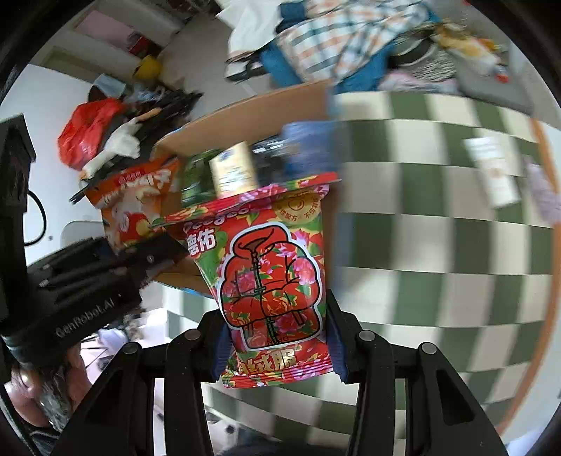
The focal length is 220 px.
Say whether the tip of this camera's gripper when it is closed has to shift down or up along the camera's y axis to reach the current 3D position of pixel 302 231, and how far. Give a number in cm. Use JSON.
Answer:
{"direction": "up", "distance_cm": 3.9}

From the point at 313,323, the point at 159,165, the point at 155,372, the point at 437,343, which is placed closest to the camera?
the point at 155,372

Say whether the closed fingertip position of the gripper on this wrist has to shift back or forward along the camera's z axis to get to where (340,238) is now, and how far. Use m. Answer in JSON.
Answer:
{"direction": "forward", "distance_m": 0.161}

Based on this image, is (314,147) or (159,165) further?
(314,147)

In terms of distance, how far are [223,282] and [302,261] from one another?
36 mm

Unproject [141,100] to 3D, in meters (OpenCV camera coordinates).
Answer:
(-1.208, -1.213, 1.331)

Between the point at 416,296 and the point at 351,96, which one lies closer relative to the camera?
the point at 416,296

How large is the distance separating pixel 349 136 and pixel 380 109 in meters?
0.075

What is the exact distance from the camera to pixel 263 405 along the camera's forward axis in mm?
324

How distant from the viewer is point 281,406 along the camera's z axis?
309 millimetres

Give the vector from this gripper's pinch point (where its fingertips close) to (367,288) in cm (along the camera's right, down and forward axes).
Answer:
(11.9, 3.1, 14.1)

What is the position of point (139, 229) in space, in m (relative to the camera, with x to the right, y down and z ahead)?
(-0.104, -0.007, 0.139)

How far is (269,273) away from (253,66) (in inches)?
42.02

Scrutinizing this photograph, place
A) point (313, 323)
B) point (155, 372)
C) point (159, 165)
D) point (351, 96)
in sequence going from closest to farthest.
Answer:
point (155, 372)
point (313, 323)
point (159, 165)
point (351, 96)

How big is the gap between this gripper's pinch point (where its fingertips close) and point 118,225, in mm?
138

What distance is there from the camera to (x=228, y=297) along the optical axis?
0.304 ft

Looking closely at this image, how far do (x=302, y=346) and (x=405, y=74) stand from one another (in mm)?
958

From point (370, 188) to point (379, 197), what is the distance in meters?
0.018

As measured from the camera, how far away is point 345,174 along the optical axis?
29.3 cm

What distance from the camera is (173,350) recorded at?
65 mm

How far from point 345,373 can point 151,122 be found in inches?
75.01

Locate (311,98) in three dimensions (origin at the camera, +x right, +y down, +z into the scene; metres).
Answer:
(0.041, -0.177, 0.232)

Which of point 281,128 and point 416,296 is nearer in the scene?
point 416,296

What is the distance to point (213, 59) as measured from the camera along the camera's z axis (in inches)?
62.88

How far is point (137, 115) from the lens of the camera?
1.312 meters

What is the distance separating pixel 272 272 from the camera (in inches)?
3.61

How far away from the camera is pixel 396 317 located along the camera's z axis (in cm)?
24.9
